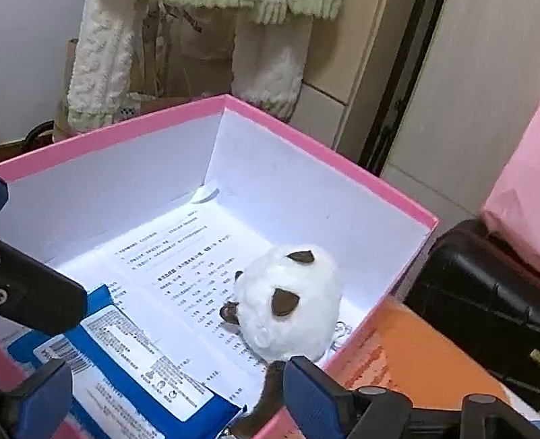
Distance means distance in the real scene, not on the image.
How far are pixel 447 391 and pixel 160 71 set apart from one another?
4.394ft

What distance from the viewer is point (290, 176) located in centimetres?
41.4

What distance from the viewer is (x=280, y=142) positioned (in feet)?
1.34

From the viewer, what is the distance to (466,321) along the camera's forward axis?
33.42 inches

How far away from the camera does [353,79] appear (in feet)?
3.94

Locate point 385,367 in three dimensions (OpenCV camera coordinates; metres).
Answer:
(0.095, 0.114, 0.380)

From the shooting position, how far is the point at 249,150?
1.412ft

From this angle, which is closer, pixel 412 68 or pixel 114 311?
pixel 114 311

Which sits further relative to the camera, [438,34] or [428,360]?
[438,34]

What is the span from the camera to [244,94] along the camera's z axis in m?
1.24

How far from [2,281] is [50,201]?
0.716 ft

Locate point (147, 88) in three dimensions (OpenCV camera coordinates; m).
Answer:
(-0.359, -0.403, 1.462)

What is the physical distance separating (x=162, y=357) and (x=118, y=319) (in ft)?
0.13

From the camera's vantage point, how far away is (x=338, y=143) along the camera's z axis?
4.224 ft

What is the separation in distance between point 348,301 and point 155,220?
180 mm

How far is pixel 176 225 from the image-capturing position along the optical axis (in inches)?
17.16

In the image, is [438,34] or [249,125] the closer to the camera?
[249,125]

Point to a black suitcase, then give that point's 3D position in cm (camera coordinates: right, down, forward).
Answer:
(498,304), at (40.5, 13.8, 80.8)
